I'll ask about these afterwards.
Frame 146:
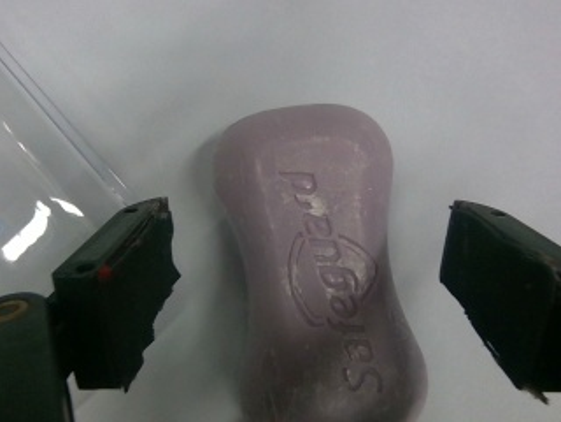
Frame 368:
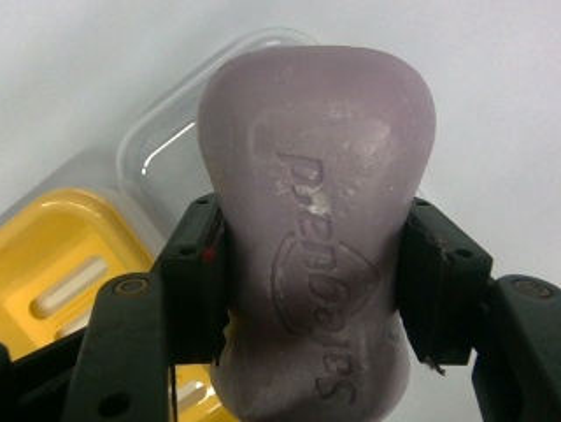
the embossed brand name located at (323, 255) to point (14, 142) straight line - 0.160 metres
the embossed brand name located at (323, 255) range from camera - 0.071 metres
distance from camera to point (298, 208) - 0.069 metres
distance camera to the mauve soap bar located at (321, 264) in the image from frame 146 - 0.094 metres
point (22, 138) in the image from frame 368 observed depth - 0.164 metres
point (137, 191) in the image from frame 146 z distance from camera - 0.124 metres
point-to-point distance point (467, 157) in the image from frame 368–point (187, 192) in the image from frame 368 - 0.123 metres
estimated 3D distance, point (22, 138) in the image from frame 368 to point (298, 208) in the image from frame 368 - 0.153 metres
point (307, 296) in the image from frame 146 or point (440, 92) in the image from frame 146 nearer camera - Point (307, 296) in the image from frame 146
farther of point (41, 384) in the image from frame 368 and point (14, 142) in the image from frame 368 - Point (14, 142) in the image from frame 368
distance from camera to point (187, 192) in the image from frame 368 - 0.166 metres
